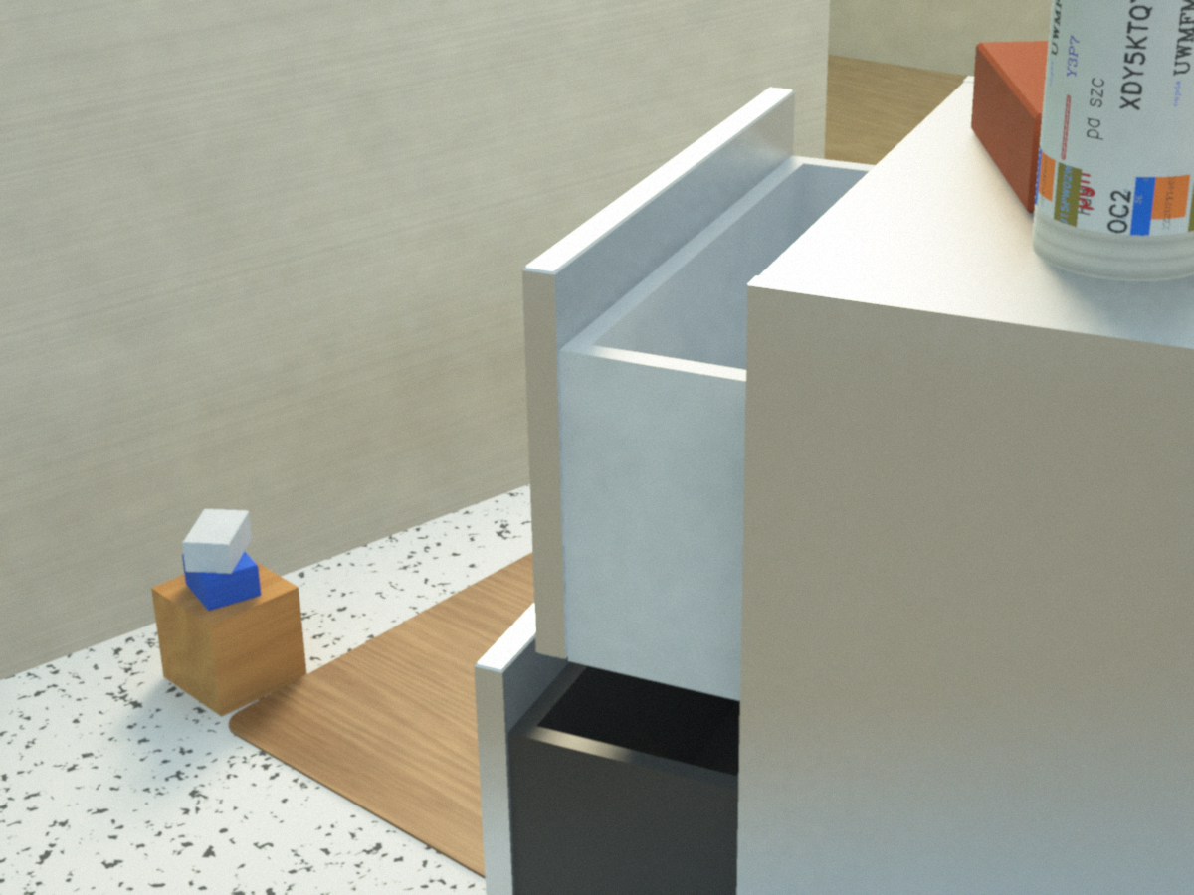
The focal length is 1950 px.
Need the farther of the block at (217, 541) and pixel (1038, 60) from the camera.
the block at (217, 541)
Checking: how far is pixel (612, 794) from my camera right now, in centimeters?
72.5 cm
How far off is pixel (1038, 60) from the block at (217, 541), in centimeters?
47.5 cm
